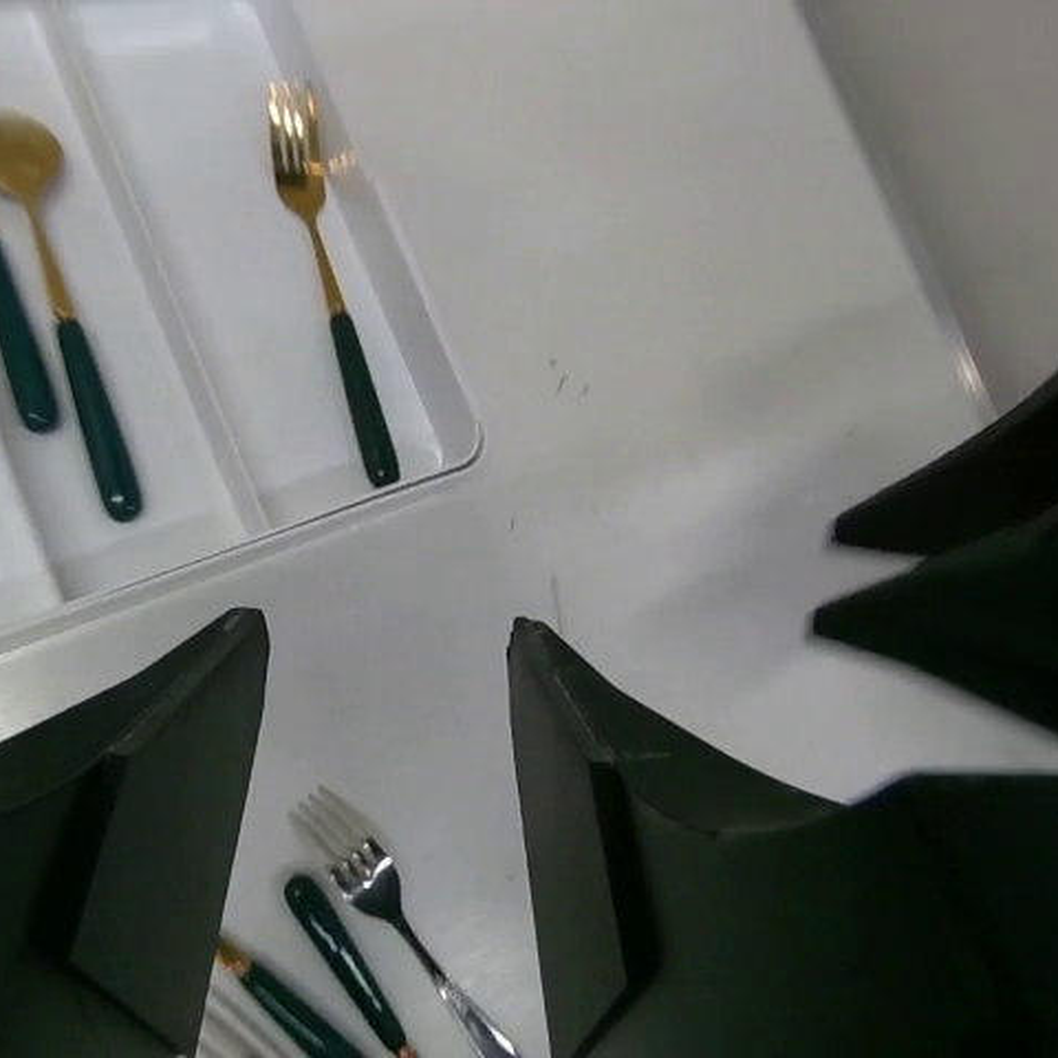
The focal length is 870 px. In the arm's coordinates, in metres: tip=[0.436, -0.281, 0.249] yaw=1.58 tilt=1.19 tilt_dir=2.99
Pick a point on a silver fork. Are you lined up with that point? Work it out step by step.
Silver fork: at (364, 876)
Spot straight below the gripper: (200, 718)
Gap right in the image ~ 0.071 m
Gap up in the image ~ -0.062 m
Image right, in the arm's axes = (cos(yaw), sin(yaw)) = (cos(1.58), sin(1.58)) = (-0.009, 1.000)
Image up, in the arm's axes = (-sin(yaw), cos(yaw)) = (-1.000, -0.009)
Move = gap right * image right + gap up * image up = 0.071 * (-0.009, 1.000) + (-0.062) * (-1.000, -0.009) = (0.061, 0.072) m
Goal = tip + move = (0.436, -0.281) + (0.061, 0.072) = (0.497, -0.209) m
Distance to move = sqrt(0.061**2 + 0.072**2) = 0.094 m
Lined up (within 0.02 m)? 0.094 >= 0.02, so no
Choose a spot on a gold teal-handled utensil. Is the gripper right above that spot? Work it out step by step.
Gold teal-handled utensil: at (7, 153)
Spot straight below the gripper: (200, 718)
Gap right in the image ~ -0.099 m
Gap up in the image ~ 0.223 m
Image right, in the arm's axes = (cos(yaw), sin(yaw)) = (cos(1.58), sin(1.58)) = (-0.009, 1.000)
Image up, in the arm's axes = (-sin(yaw), cos(yaw)) = (-1.000, -0.009)
Move = gap right * image right + gap up * image up = -0.099 * (-0.009, 1.000) + 0.223 * (-1.000, -0.009) = (-0.222, -0.101) m
Goal = tip + move = (0.436, -0.281) + (-0.222, -0.101) = (0.214, -0.382) m
Distance to move = sqrt((-0.222)**2 + (-0.101)**2) = 0.244 m
Lined up (within 0.02 m)? 0.244 >= 0.02, so no
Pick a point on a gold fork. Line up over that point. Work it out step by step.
Gold fork: at (296, 153)
Spot straight below the gripper: (200, 718)
Gap right in the image ~ 0.020 m
Gap up in the image ~ 0.258 m
Image right, in the arm's axes = (cos(yaw), sin(yaw)) = (cos(1.58), sin(1.58)) = (-0.009, 1.000)
Image up, in the arm's axes = (-sin(yaw), cos(yaw)) = (-1.000, -0.009)
Move = gap right * image right + gap up * image up = 0.020 * (-0.009, 1.000) + 0.258 * (-1.000, -0.009) = (-0.258, 0.018) m
Goal = tip + move = (0.436, -0.281) + (-0.258, 0.018) = (0.178, -0.263) m
Distance to move = sqrt((-0.258)**2 + 0.018**2) = 0.259 m
Lined up to begin with (within 0.02 m)? 0.259 >= 0.02, so no
